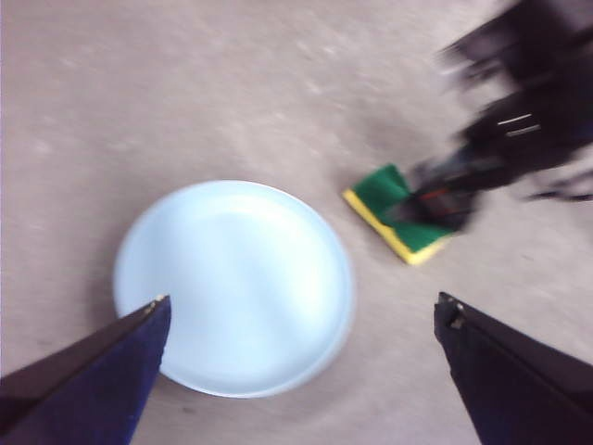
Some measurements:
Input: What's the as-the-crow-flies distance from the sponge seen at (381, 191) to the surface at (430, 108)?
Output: 21.2 centimeters
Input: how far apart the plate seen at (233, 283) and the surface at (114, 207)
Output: 13.8 centimeters
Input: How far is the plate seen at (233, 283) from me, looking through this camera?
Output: 38.2 centimeters
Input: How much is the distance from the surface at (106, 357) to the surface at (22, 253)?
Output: 34.7 centimeters
